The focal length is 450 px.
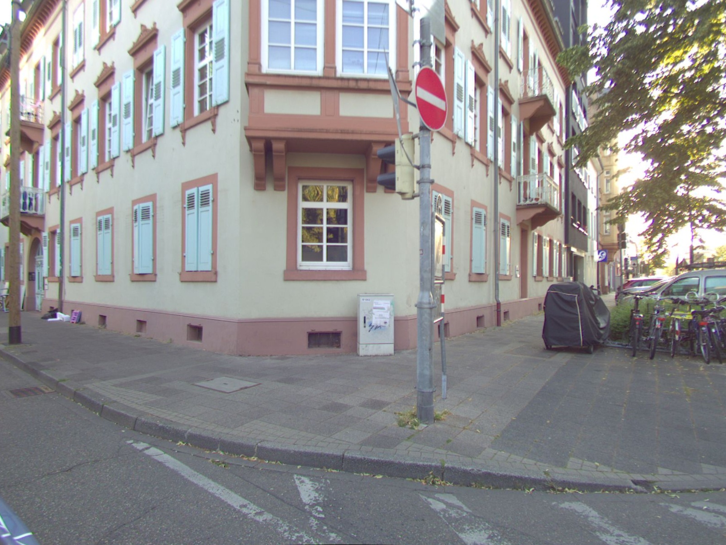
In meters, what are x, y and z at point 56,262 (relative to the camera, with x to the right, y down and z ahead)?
(-11.38, -0.37, 16.35)

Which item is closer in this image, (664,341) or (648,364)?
(648,364)

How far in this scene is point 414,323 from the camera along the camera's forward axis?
8.33m

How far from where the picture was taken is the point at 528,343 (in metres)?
9.45

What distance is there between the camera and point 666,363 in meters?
7.59

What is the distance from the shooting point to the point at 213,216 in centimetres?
841

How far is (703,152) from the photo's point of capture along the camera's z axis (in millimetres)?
13936

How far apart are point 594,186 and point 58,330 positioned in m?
37.1

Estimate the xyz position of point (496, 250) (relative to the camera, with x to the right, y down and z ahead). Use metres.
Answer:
(3.68, -0.58, 12.68)

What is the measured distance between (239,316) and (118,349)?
120 inches

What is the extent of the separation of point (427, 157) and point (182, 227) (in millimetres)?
6495

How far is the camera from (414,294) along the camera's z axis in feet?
27.7

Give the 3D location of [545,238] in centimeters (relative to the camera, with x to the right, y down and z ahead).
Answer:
(753, -137, 1900)

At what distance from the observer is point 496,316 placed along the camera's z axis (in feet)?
41.9

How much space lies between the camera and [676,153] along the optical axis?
36.7 ft

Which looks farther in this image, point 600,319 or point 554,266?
point 554,266

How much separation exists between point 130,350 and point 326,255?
428 cm

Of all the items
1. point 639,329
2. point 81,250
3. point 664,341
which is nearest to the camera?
point 664,341

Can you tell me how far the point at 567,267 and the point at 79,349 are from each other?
22645mm

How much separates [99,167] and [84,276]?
11.0ft

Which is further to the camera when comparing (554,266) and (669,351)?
(554,266)

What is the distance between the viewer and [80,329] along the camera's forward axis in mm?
12536

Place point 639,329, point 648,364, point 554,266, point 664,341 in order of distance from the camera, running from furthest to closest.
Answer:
point 554,266 → point 639,329 → point 664,341 → point 648,364
